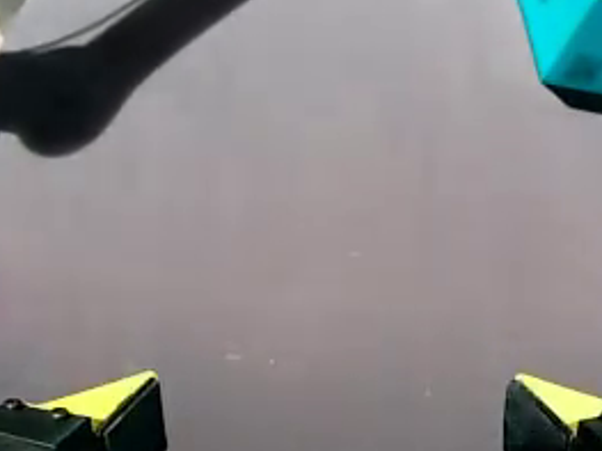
distance from camera to the surface at 278,186	16.4 inches.
the surface at 8,282 observed depth	14.8 inches.
depth margin the surface at 232,230 over the surface at 392,420	2.3 inches.
the surface at 591,21 depth value	14.5 inches.
distance from camera to the surface at 532,95	18.2 inches.
the surface at 401,372 camera distance	14.1 inches.
dist the surface at 392,420 to the surface at 232,230	7.9 inches.
